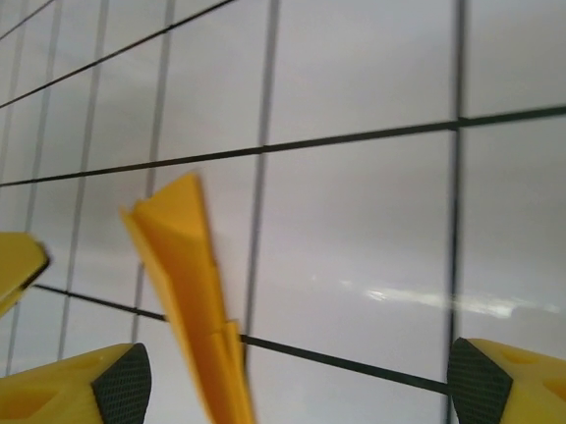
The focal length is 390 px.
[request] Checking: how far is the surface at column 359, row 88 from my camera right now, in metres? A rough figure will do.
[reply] 0.18 m.
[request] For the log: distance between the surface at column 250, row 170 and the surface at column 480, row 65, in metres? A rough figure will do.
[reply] 0.12 m.
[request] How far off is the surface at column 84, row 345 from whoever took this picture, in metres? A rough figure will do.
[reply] 0.29 m.
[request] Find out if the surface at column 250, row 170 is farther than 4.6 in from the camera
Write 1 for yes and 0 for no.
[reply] 1
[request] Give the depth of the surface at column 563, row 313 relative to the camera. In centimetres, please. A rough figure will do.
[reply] 12 cm.
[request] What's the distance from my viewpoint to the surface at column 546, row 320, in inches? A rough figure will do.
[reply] 5 in.
